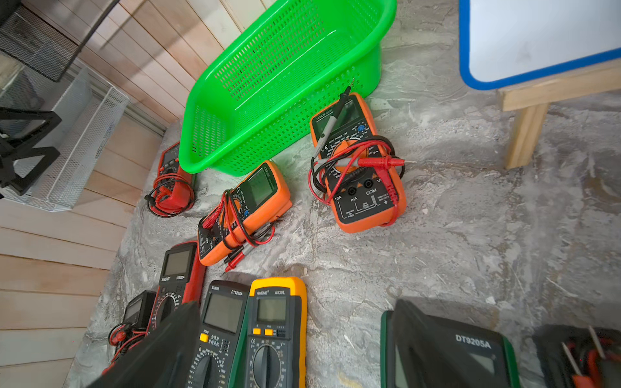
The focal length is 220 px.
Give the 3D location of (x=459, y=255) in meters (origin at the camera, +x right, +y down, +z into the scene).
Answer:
(0.154, 0.057, 0.206)

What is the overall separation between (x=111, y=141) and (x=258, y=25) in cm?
58.5

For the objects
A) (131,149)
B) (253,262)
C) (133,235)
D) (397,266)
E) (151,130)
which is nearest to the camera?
(397,266)

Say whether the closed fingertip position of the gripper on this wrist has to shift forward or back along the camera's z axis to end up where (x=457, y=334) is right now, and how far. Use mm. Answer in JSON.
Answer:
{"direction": "forward", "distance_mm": 71}

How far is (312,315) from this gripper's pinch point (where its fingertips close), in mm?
184

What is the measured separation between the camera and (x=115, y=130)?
2.247ft

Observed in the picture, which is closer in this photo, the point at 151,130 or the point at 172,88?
the point at 172,88

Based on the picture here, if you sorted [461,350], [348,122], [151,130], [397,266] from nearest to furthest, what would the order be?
[461,350] < [397,266] < [348,122] < [151,130]

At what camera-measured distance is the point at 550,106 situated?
0.214m

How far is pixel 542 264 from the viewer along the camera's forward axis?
0.578ft

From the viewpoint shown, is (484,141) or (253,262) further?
(253,262)

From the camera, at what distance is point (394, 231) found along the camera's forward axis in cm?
24.4

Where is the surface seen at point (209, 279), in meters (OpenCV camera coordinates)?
(-0.151, 0.141, 0.370)

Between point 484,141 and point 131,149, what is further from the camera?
point 131,149

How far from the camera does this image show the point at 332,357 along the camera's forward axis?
22.9 cm

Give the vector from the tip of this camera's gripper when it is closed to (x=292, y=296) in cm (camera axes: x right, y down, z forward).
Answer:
(-0.7, 5.9, 14.9)

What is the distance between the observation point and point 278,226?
0.336m

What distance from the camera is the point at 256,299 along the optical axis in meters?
0.268

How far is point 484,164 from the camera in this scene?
0.733 feet

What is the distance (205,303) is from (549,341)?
1.149 ft

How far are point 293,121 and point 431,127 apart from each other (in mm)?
182

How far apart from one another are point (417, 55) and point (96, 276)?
0.896 metres

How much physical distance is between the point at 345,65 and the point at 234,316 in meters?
0.319

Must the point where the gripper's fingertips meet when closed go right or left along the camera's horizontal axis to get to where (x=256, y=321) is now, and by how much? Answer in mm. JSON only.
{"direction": "left", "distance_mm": 50}

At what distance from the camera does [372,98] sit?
0.332 m

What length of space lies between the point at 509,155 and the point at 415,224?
0.102 m

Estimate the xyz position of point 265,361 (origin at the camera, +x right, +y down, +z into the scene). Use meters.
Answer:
(-0.034, 0.168, 0.230)
